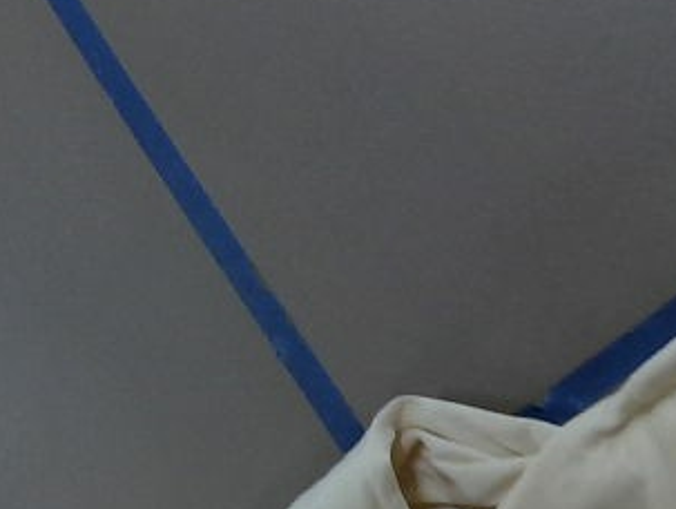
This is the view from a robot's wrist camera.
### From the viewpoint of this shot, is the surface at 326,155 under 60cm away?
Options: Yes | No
Yes

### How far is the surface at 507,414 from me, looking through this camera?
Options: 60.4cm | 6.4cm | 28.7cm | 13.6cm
28.7cm

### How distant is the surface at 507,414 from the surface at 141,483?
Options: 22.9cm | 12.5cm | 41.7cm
12.5cm

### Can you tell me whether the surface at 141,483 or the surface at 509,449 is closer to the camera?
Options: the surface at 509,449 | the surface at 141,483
the surface at 509,449

